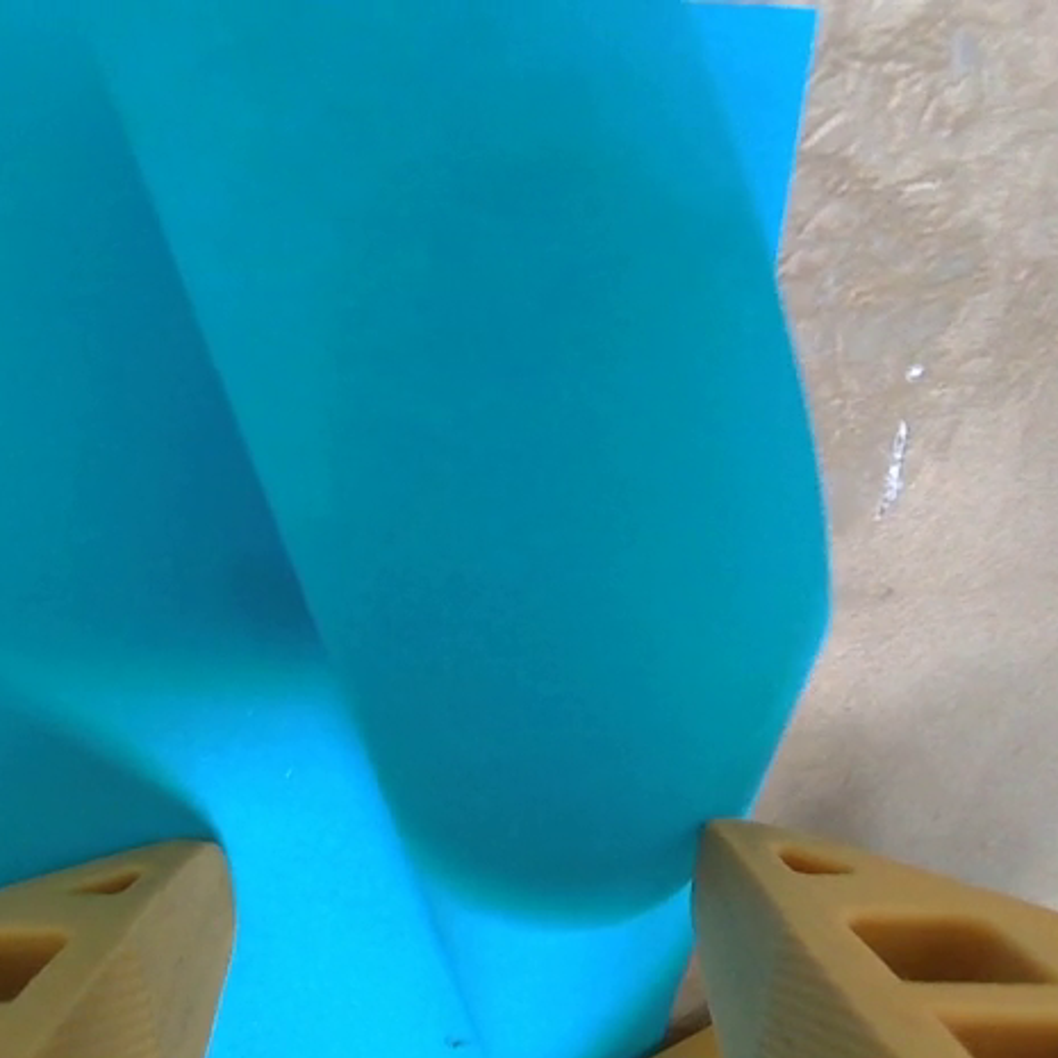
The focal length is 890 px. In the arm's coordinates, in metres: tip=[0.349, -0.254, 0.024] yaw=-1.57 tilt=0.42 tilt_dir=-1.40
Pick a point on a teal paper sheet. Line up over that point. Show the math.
Teal paper sheet: pixel (37, 317)
Where the gripper would land: (422, 821)
Error right in the image ≈ -0.031 m
Error up in the image ≈ 0.057 m
Image right, in the arm's axes = (cos(yaw), sin(yaw)) = (cos(-1.57), sin(-1.57)) = (0.001, -1.000)
Image up, in the arm's axes = (-sin(yaw), cos(yaw)) = (1.000, 0.001)
Move = error right × image right + error up × image up = -0.031 × (0.001, -1.000) + 0.057 × (1.000, 0.001) = (0.057, 0.031) m
New position = tip + move = (0.349, -0.254) + (0.057, 0.031) = (0.406, -0.223) m
Distance to move = √(0.057² + 0.031²) = 0.065 m
Lined up to begin with (within 0.02 m)? 0.065 ≥ 0.02, so no
